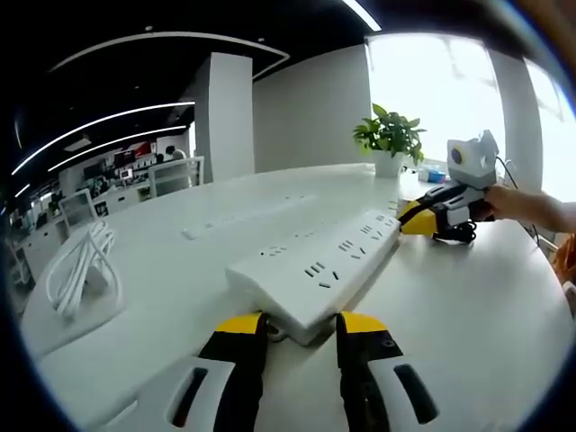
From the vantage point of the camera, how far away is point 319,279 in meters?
0.125

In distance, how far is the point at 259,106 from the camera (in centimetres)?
300.4

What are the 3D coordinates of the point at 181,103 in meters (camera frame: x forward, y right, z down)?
(3.167, -2.697, -2.869)

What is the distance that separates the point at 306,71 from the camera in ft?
7.146

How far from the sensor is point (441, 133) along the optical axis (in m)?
1.430

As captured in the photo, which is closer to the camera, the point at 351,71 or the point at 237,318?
the point at 237,318

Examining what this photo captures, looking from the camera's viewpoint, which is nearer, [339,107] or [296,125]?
[339,107]

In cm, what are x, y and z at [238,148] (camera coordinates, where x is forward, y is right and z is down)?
(244.3, -82.2, -109.0)

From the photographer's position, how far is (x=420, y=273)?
16.1 cm

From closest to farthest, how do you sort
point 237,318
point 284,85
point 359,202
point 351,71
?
1. point 237,318
2. point 359,202
3. point 351,71
4. point 284,85

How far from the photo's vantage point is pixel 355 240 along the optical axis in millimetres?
172

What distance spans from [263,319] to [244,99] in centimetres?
297.9

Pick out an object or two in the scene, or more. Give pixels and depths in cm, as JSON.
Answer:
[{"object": "white worktop", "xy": [450, 306], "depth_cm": 11.2}, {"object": "power strip", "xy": [319, 265], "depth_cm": 13.0}, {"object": "potted plant", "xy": [390, 137], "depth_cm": 71.2}]

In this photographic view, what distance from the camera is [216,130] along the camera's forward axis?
2131mm

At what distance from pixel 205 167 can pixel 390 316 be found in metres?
2.740

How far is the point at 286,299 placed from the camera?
10.7cm

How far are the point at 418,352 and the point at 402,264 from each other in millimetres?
109

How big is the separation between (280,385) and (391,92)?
8.338ft
